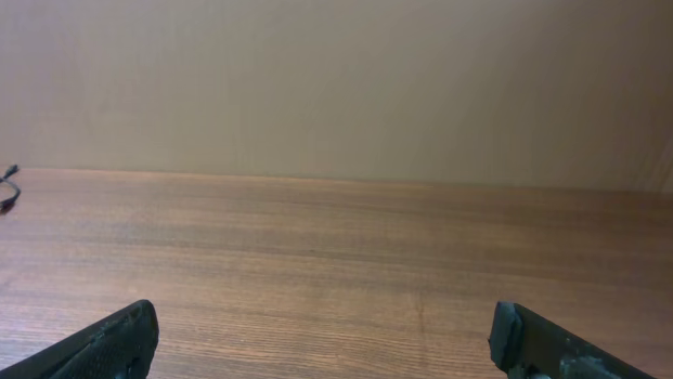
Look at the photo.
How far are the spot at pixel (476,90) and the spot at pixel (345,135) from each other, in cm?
About 21.8 centimeters
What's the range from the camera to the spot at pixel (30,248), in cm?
About 42.8 centimeters
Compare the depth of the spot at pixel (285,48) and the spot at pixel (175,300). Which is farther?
The spot at pixel (285,48)
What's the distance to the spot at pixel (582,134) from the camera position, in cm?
About 56.5 centimeters
